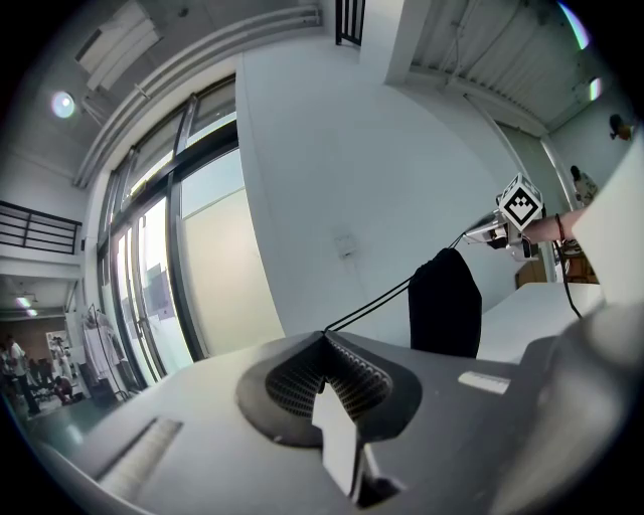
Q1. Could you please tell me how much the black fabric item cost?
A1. Sorry, the photo can't show that.

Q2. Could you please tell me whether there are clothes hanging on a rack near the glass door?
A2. Yes, there are.

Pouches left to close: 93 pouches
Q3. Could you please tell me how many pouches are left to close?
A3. 93 pouches

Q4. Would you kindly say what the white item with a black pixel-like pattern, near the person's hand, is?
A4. A cube with a fiducial marker

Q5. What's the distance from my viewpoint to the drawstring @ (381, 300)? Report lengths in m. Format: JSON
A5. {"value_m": 0.630}

